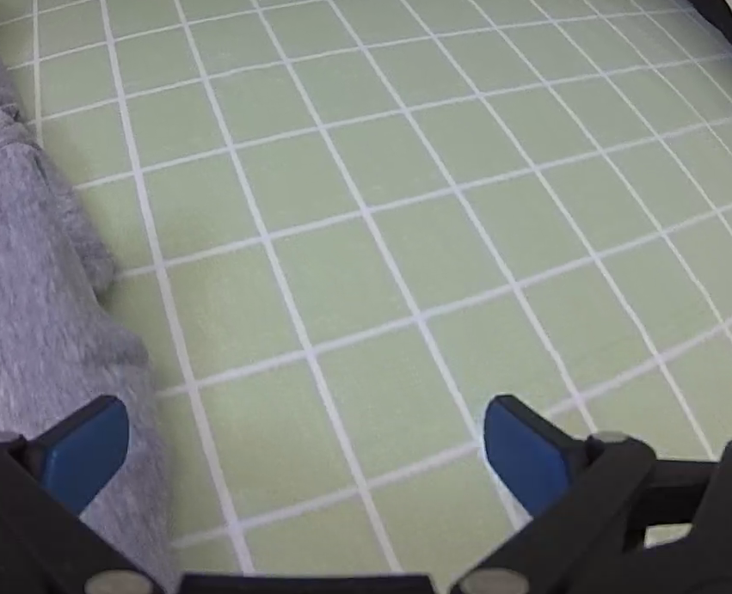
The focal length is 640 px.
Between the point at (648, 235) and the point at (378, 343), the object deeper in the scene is the point at (648, 235).
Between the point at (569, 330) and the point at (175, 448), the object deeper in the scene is the point at (569, 330).
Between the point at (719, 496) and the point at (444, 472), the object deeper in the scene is the point at (444, 472).
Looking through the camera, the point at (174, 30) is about 11.3 inches away.
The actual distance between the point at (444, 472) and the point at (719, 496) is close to 4.7 inches.
